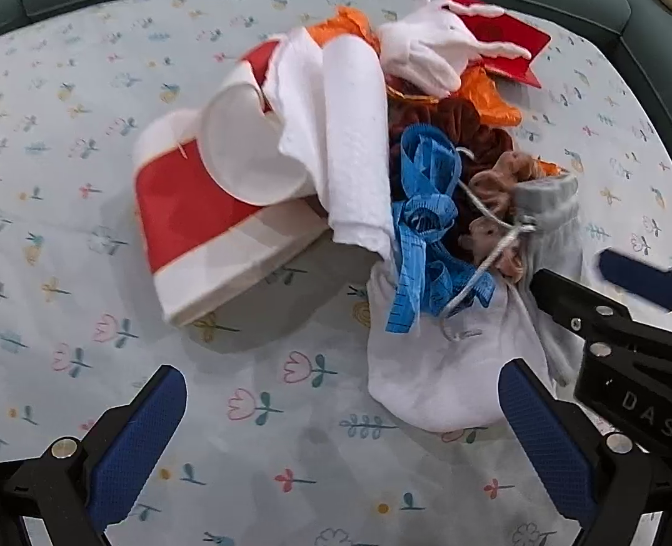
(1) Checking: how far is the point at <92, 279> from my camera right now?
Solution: Measured from the camera, the point at <92, 279> is 17.5cm away.
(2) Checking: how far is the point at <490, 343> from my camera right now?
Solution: Measured from the camera, the point at <490, 343> is 14.4cm away.
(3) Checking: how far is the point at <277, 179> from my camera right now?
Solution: Measured from the camera, the point at <277, 179> is 13.5cm away.
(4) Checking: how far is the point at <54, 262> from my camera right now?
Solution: Measured from the camera, the point at <54, 262> is 17.5cm away.
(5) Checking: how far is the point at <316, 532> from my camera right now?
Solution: Measured from the camera, the point at <316, 532> is 14.1cm away.
